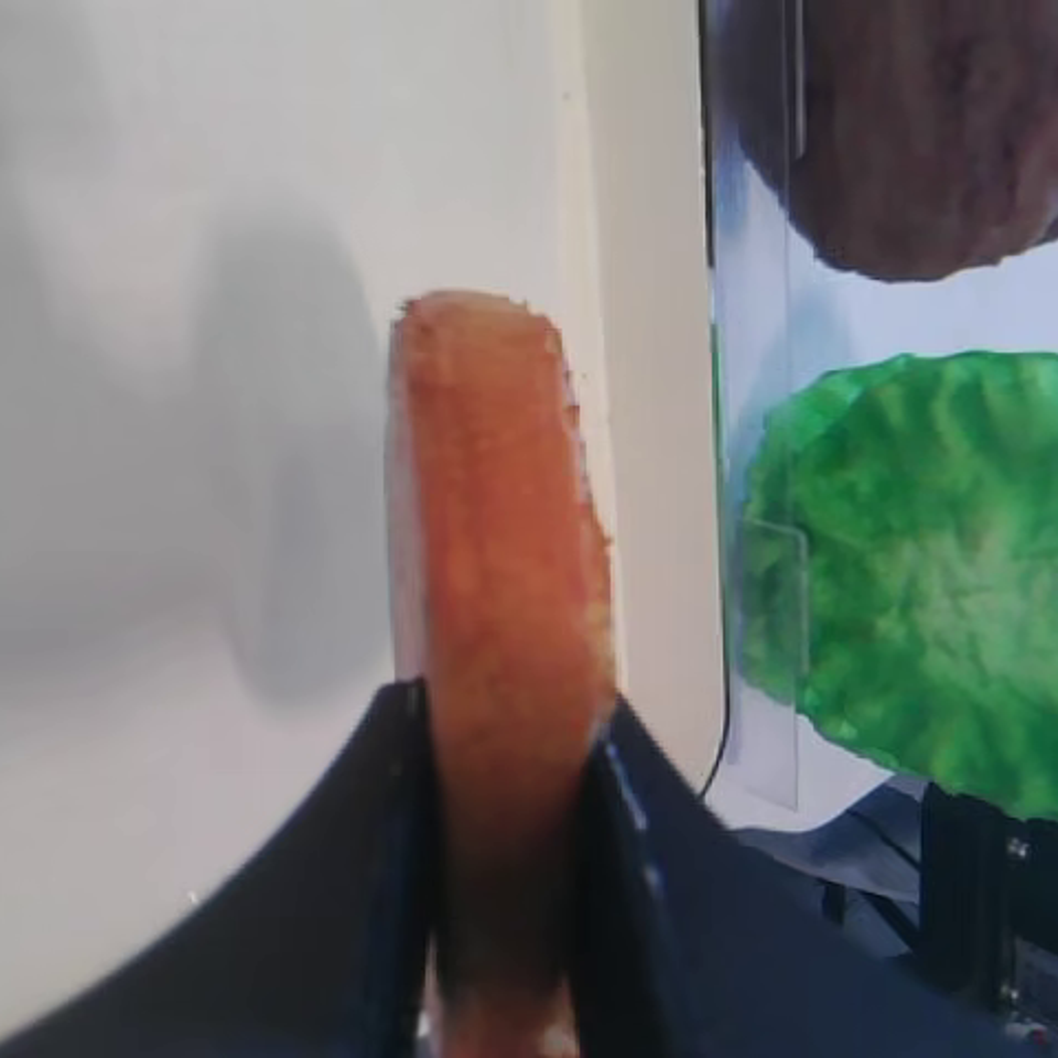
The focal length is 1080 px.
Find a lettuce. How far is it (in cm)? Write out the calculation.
Location: (988, 505)
Edge pixels: (967, 353), (967, 792)
Apparent size = 792 - 353 = 439 px
Actual size ≈ 10.8 cm
Distance from the camera = focal length * actual size / apparent size = 1080 * 10.8 / 439 = 26.6 cm
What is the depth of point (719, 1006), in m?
0.062
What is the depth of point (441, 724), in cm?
9.0
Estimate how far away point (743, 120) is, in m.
0.236
